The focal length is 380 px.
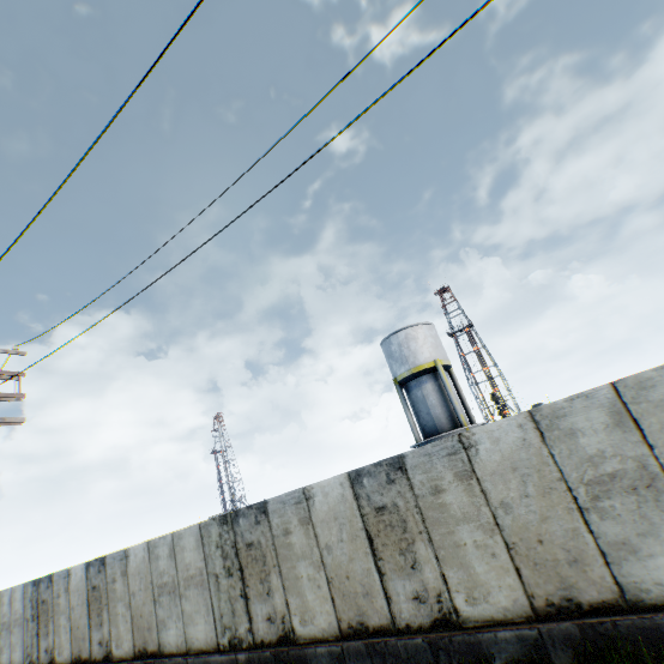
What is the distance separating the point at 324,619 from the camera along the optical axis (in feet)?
24.8

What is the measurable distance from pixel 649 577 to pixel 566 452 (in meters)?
1.80

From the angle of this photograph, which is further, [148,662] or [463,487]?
[148,662]

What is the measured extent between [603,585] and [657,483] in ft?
5.41

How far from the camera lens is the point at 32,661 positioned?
13.0m

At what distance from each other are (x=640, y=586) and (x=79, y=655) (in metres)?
15.7

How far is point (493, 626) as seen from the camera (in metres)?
6.06

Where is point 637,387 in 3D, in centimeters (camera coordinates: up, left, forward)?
(-85, -445, 579)

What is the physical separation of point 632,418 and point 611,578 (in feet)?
7.50

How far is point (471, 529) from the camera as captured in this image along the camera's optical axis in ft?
21.4

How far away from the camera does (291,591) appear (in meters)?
8.07

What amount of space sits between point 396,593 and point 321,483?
2.45m

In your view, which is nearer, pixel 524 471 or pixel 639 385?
pixel 639 385

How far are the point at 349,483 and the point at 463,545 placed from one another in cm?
238

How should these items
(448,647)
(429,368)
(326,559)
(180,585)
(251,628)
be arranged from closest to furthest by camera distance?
(448,647) < (326,559) < (251,628) < (180,585) < (429,368)

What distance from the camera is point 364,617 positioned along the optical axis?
23.4 ft

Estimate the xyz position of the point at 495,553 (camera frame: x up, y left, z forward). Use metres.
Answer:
(-3.67, -2.68, 6.26)

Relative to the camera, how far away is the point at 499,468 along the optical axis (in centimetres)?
650

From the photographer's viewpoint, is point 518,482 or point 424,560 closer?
point 518,482

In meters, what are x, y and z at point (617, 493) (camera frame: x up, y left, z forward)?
(-2.37, -4.13, 5.64)

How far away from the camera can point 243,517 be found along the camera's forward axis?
917 centimetres

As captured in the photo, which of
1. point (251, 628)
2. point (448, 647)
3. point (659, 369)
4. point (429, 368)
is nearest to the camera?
point (659, 369)

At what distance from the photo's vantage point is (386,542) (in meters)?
7.22
